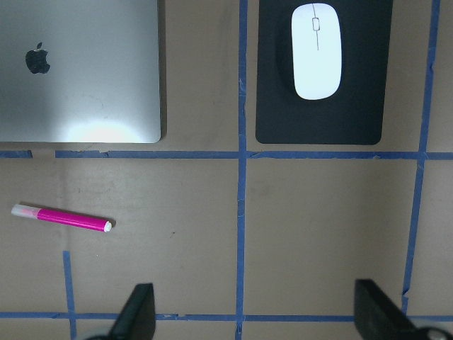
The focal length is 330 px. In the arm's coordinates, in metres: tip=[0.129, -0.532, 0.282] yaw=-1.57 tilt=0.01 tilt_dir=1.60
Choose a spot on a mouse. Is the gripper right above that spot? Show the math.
Mouse: pixel (316, 49)
Where the gripper would land: (239, 188)
Offset right in the image ≈ 0.092 m
Offset up in the image ≈ 0.172 m
Image right, in the arm's axes = (cos(yaw), sin(yaw)) = (cos(-1.57), sin(-1.57)) = (0.001, -1.000)
Image up, in the arm's axes = (-sin(yaw), cos(yaw)) = (1.000, 0.001)
Move = offset right × image right + offset up × image up = 0.092 × (0.001, -1.000) + 0.172 × (1.000, 0.001) = (0.172, -0.092) m
Goal = tip + move = (0.129, -0.532) + (0.172, -0.092) = (0.301, -0.624) m
Length of the move = √(0.172² + (-0.092)²) = 0.195 m
Lined up (within 0.02 m)? 0.195 ≥ 0.02, so no
